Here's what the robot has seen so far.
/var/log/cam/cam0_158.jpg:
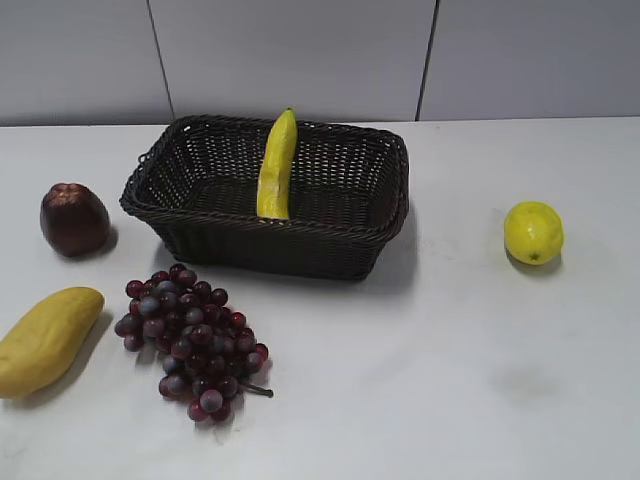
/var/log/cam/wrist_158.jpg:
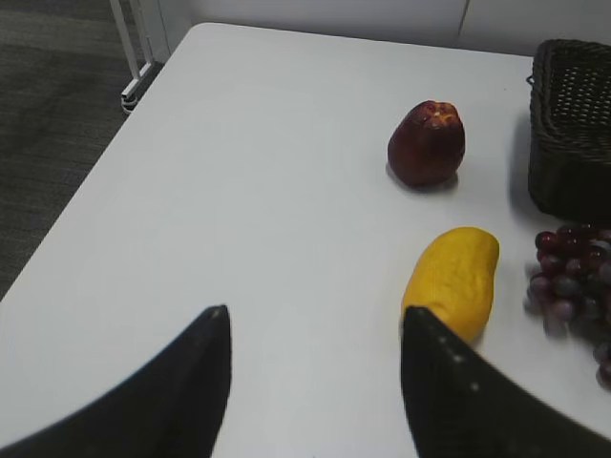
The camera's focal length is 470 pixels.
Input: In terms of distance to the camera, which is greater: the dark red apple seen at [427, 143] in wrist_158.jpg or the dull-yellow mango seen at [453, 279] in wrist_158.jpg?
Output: the dark red apple
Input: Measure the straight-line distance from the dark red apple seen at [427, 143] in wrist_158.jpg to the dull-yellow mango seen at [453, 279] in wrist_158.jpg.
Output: approximately 13.5 cm
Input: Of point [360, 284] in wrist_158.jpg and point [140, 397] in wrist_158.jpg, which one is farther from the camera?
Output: point [360, 284] in wrist_158.jpg
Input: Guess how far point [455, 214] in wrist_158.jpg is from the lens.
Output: approximately 43.7 cm
